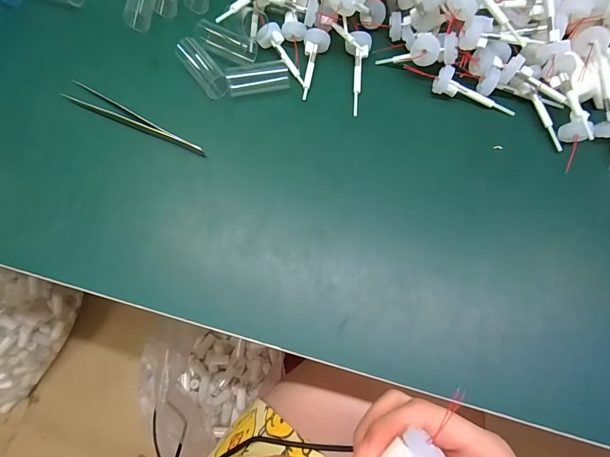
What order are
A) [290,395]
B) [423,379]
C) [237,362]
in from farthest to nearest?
1. [237,362]
2. [290,395]
3. [423,379]

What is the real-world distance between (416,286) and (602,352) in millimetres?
122

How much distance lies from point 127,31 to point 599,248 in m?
0.407

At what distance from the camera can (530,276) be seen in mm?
238

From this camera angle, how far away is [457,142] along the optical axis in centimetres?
26.8

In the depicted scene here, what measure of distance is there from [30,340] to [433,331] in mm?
957

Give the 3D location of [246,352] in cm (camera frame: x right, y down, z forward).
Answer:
(-13.3, 28.1, 79.0)

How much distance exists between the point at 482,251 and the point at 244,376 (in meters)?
0.666

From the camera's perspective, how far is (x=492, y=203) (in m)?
0.253

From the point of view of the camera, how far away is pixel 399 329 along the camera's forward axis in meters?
0.227

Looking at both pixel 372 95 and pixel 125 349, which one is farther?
pixel 125 349

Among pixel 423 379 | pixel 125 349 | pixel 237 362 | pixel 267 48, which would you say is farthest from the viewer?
pixel 125 349

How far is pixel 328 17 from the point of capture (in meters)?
0.284

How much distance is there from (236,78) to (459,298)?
0.755 feet

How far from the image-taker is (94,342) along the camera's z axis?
3.081 ft

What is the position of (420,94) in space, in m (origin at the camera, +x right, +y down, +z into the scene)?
(0.092, -0.107, 0.278)

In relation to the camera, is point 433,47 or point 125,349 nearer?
point 433,47

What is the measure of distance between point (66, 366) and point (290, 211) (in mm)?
1010

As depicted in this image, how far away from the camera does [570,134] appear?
10.00 inches

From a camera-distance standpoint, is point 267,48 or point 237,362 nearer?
point 267,48

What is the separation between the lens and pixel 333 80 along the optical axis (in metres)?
0.282

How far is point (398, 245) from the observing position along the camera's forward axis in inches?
9.60

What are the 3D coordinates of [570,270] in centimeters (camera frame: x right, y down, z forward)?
(18.1, 2.8, 23.8)
